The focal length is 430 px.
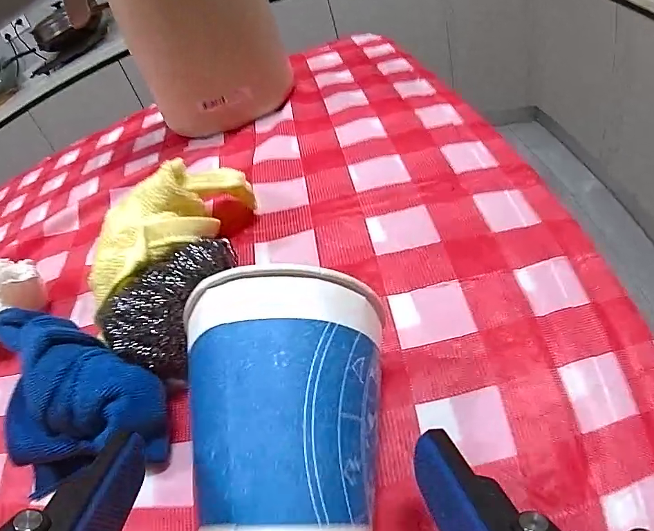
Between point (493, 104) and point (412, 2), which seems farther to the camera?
point (493, 104)

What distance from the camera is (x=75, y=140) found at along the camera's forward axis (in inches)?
56.62

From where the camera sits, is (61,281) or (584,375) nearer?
(584,375)

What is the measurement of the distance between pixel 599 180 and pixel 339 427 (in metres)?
1.782

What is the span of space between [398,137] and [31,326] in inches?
9.86

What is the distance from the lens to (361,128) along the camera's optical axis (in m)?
0.300

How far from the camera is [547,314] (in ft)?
0.560

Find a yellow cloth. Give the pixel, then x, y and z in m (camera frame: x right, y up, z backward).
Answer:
(157,225), at (-0.084, 0.021, -0.200)

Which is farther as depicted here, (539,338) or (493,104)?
(493,104)

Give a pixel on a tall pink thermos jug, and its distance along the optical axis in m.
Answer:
[184,4], 0.258 m

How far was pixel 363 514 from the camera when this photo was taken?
0.100 meters

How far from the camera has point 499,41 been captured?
1.477 m

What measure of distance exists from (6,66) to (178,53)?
1.874 m

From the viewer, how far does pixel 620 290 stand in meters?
0.170

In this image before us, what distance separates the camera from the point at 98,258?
20.8 cm

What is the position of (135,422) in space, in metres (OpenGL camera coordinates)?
(-0.073, -0.060, -0.144)

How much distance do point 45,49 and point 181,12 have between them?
168.4 centimetres

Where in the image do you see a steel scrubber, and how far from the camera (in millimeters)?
[164, 315], 166 millimeters

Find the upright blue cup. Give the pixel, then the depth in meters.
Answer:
(288, 412), 0.107 meters

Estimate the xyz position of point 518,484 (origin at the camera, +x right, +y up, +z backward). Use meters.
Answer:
(0.071, -0.074, -0.126)

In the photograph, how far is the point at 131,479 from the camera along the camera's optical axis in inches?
3.56
